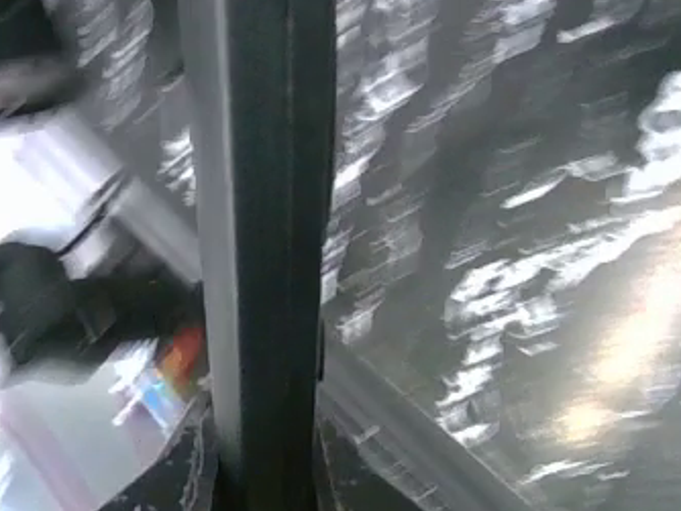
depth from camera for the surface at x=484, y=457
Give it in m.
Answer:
I'd estimate 0.400 m.
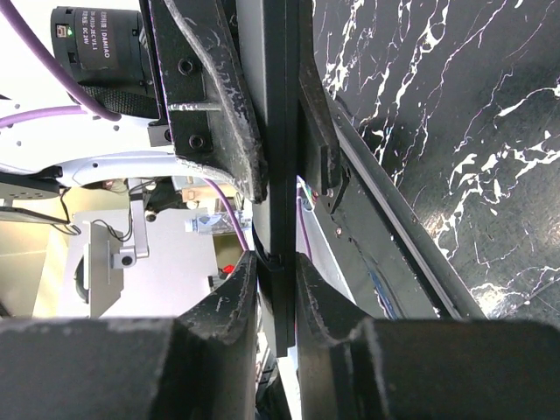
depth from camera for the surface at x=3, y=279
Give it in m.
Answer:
I'd estimate 3.096 m.
